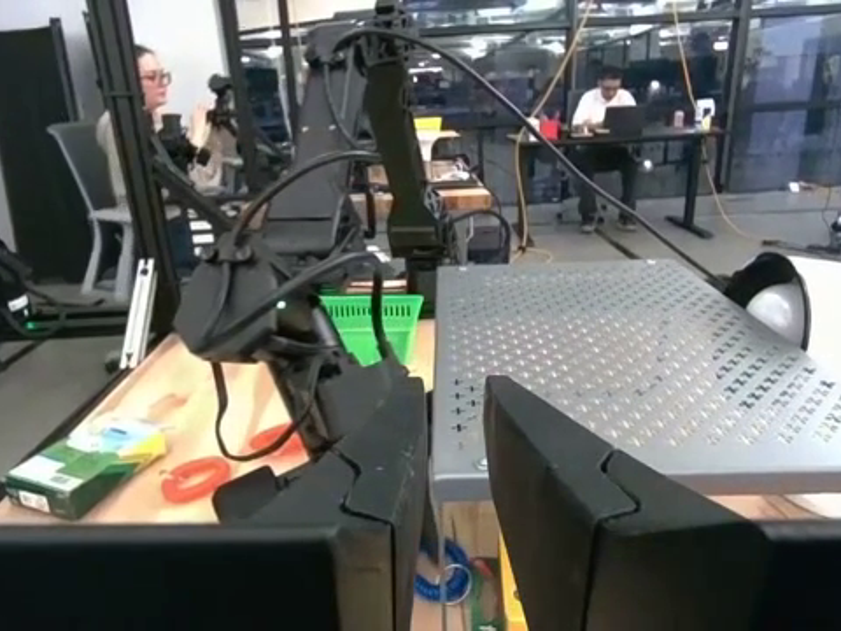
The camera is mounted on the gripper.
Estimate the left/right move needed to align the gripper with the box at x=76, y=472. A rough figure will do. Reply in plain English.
Best guess: 27 cm left.

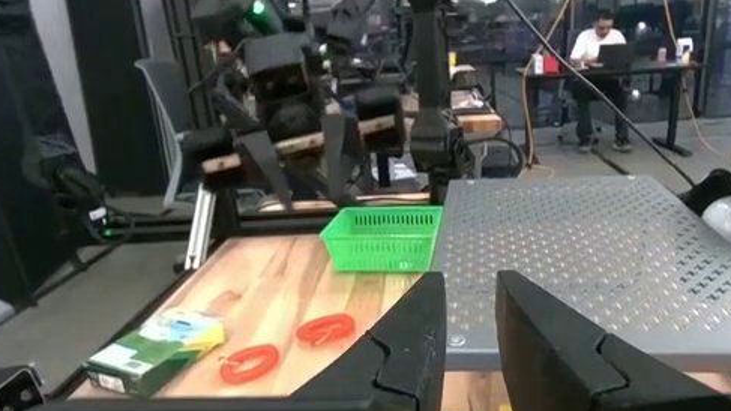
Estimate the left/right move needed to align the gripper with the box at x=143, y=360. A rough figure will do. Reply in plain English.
Best guess: 27 cm left.

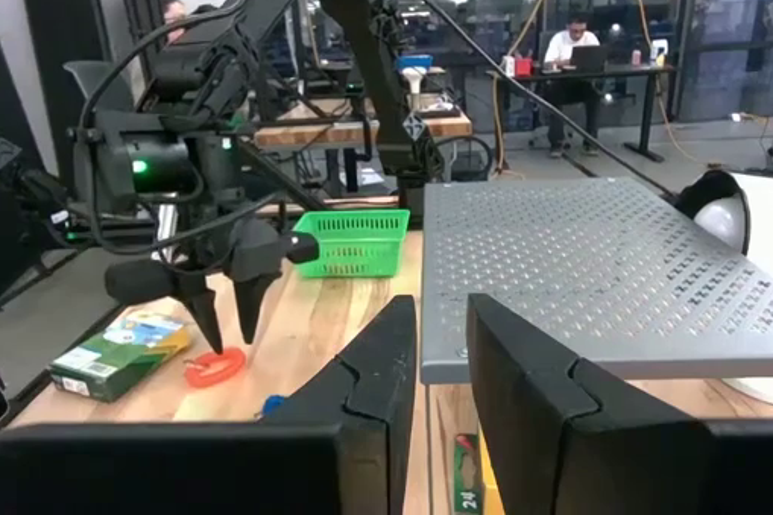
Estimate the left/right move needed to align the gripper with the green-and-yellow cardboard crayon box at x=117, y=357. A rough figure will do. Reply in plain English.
Best guess: 27 cm left.

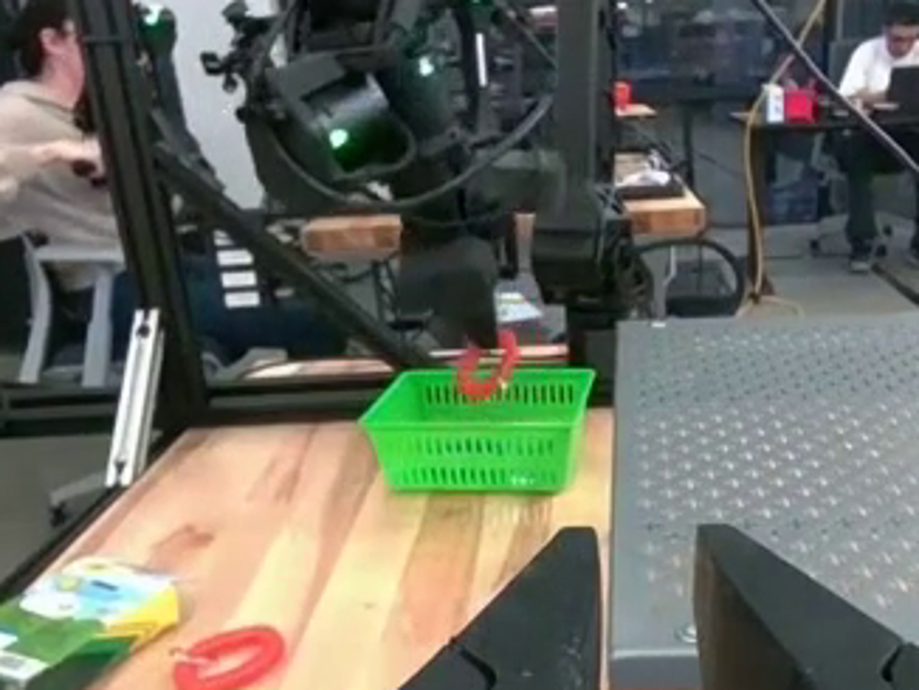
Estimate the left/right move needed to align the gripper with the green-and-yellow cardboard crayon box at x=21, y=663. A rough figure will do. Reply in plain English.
Best guess: 27 cm left.

